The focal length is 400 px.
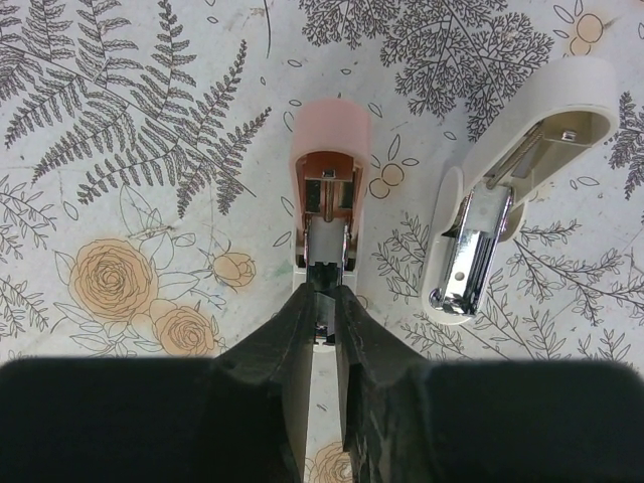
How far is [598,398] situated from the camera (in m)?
0.032

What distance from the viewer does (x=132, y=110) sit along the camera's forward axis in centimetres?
16.6

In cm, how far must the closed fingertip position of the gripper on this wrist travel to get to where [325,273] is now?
1.0

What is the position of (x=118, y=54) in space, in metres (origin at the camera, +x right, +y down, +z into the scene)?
(-0.086, -0.080, 0.162)

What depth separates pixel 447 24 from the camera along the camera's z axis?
0.156m

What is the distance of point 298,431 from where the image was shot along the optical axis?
0.081 metres

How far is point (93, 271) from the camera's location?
0.587 feet

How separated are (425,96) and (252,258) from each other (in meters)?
0.101

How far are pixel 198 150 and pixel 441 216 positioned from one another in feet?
0.345

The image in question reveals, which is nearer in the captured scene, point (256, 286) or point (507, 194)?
point (507, 194)

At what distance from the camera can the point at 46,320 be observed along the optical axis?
0.184 m

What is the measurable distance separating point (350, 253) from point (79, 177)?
124 mm

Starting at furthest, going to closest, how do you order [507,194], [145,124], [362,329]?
[145,124] > [507,194] > [362,329]

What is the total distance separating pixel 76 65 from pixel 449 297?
0.182 m

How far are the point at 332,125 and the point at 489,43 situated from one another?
4.03 inches

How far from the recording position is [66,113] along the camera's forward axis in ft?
0.547

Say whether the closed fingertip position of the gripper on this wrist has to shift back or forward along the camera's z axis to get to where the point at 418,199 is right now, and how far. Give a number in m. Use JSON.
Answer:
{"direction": "forward", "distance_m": 0.020}

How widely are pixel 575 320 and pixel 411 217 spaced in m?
0.089

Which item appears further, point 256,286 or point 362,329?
point 256,286

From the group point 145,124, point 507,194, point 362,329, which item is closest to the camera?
point 362,329

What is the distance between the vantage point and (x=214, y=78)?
0.534 feet

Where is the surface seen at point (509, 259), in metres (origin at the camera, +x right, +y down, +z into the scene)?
(0.081, 0.006, 0.172)

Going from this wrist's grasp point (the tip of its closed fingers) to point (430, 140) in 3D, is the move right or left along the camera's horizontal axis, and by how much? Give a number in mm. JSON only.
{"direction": "right", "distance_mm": 44}

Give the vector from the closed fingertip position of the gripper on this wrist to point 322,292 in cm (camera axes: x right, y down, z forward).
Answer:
(-0.1, 0.0, 0.6)

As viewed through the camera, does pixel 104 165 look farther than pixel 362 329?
Yes

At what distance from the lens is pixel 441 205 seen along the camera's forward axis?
16.0 cm

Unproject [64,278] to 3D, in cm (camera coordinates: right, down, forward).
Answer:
(-12.0, 1.5, 18.0)
